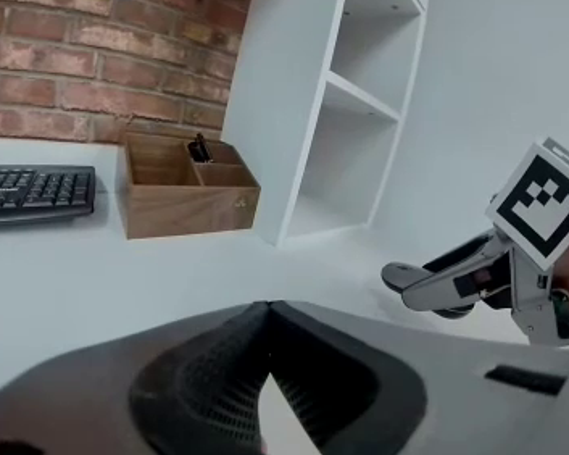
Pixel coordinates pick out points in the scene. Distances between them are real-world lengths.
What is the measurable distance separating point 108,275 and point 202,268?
100mm

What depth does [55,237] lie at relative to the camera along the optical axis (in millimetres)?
216

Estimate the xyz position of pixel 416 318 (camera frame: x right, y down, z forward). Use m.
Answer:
(0.164, 0.117, 0.287)

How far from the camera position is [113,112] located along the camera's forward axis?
364mm

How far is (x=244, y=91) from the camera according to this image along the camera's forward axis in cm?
38.8

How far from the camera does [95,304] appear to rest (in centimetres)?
17.6

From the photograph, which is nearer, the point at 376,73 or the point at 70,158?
the point at 70,158

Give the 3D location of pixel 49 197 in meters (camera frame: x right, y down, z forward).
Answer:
(-0.271, -0.023, 0.209)

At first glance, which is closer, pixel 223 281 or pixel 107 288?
pixel 107 288

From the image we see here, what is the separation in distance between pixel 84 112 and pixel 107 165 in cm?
12.1

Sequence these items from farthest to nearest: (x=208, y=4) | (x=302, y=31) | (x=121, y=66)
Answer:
1. (x=208, y=4)
2. (x=121, y=66)
3. (x=302, y=31)

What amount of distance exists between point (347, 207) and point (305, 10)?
16.55 inches

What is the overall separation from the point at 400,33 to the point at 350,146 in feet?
0.94

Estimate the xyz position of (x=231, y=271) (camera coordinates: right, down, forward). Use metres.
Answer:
(-0.062, 0.053, 0.284)

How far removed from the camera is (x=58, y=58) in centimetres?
25.3

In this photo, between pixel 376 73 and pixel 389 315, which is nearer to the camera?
pixel 389 315

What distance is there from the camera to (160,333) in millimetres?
83

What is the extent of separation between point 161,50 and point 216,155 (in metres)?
0.25

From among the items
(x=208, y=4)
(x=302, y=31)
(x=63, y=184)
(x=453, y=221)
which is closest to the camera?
(x=63, y=184)

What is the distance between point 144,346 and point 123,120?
0.48m

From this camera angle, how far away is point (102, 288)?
0.634 feet

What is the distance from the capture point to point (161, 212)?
28.2 cm

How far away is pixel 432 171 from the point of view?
2.354 ft
